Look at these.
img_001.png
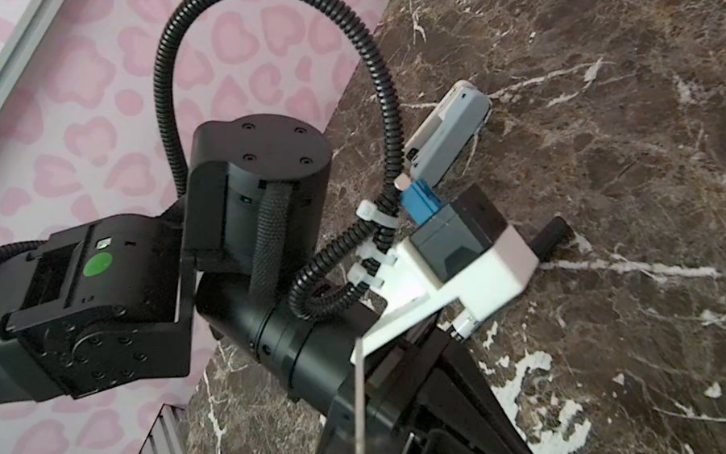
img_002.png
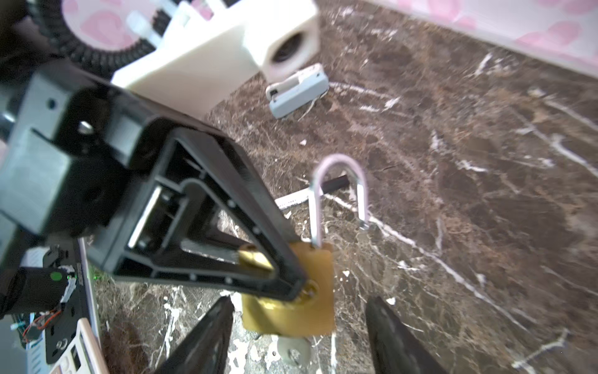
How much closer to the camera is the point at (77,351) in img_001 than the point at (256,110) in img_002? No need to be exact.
127 mm
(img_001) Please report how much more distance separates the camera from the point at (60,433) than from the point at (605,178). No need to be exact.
384 mm
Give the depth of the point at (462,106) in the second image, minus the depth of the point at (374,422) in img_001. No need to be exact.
39 mm
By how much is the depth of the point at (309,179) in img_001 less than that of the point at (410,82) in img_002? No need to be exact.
67 mm
